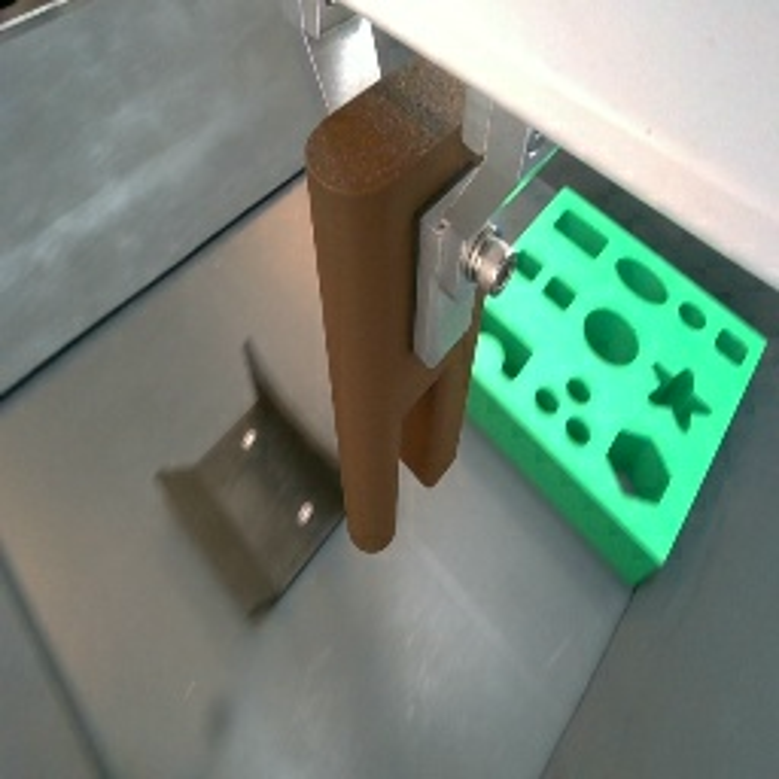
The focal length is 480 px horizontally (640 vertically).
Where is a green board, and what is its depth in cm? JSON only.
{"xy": [604, 375], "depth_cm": 42.6}
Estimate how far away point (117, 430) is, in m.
0.44
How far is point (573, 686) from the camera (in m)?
0.36
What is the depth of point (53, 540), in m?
0.39
